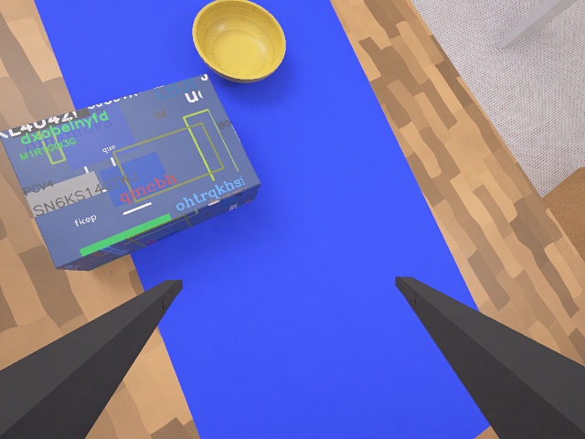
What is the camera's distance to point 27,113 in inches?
10.05

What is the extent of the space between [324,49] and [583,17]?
7.837 ft

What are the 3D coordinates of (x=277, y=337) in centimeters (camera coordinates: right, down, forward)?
(-1.3, 10.5, 26.7)

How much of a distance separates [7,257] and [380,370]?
1.080ft

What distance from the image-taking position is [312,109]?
0.319 meters

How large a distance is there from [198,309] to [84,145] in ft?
0.499

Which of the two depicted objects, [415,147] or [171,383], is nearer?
[171,383]

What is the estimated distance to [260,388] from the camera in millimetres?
255

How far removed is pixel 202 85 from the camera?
23.9cm

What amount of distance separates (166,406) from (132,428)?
0.027m

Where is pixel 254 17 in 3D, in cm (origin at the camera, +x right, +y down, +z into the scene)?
(-3.9, -20.5, 30.4)

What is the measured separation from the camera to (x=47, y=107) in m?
0.260

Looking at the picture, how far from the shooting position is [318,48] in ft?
1.099

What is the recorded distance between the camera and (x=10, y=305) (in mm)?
227

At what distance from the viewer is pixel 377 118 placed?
33.5 centimetres

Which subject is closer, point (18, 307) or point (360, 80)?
point (18, 307)

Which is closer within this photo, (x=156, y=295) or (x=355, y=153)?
(x=156, y=295)
